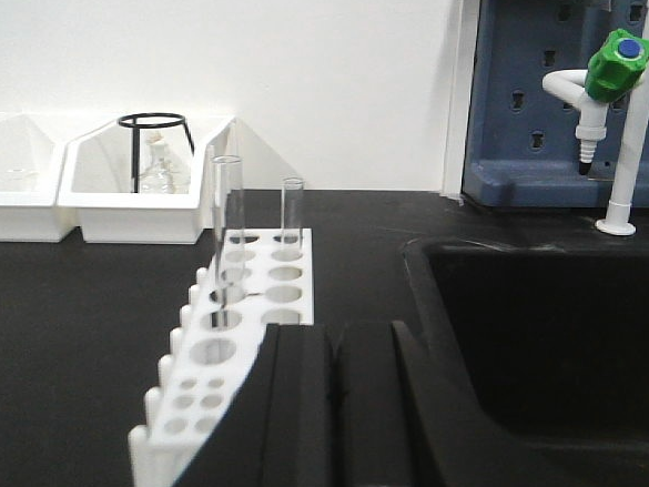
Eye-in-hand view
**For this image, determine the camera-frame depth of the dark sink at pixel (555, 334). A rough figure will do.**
~66 cm

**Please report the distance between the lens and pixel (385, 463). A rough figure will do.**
~8 cm

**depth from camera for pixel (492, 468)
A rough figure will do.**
~7 cm

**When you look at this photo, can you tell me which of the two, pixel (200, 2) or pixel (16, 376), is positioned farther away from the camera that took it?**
pixel (200, 2)

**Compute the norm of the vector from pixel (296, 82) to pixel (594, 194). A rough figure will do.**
~42 cm

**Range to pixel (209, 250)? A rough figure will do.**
~63 cm

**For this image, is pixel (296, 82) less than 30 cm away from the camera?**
no

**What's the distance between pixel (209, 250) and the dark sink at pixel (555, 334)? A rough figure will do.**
~42 cm

